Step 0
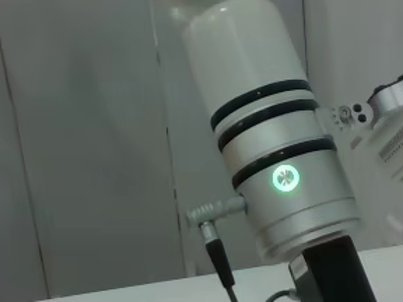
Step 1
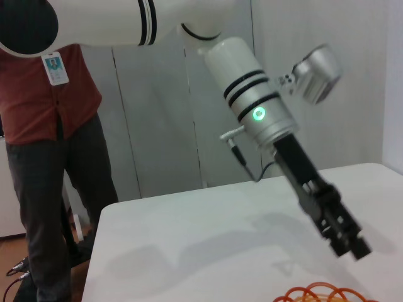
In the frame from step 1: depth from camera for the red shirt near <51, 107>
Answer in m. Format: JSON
{"answer_m": 1.2}

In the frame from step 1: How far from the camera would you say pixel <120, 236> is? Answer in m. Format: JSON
{"answer_m": 0.6}

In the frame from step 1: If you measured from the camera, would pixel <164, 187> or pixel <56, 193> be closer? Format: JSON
{"answer": "pixel <56, 193>"}

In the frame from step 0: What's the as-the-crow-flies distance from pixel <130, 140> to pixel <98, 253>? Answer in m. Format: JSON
{"answer_m": 0.3}

